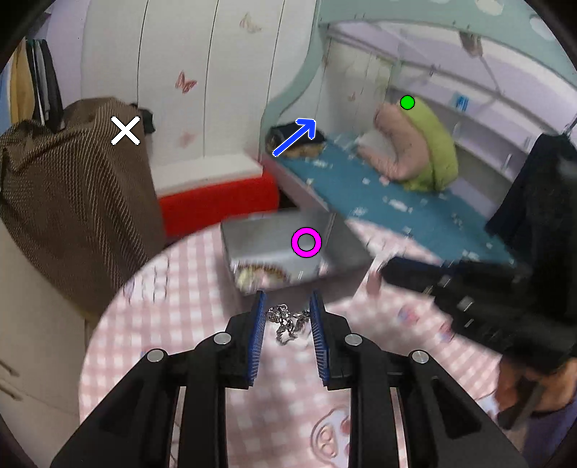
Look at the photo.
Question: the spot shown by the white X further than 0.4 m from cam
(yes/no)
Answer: yes

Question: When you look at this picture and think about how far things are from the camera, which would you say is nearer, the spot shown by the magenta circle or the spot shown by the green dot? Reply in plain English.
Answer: The spot shown by the magenta circle, by the look of it.

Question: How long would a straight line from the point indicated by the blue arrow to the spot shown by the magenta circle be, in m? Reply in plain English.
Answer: My estimate is 1.504 m.

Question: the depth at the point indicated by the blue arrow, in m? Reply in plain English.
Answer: Approximately 1.534 m.

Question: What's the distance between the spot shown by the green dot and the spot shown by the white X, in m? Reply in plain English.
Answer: 1.578 m

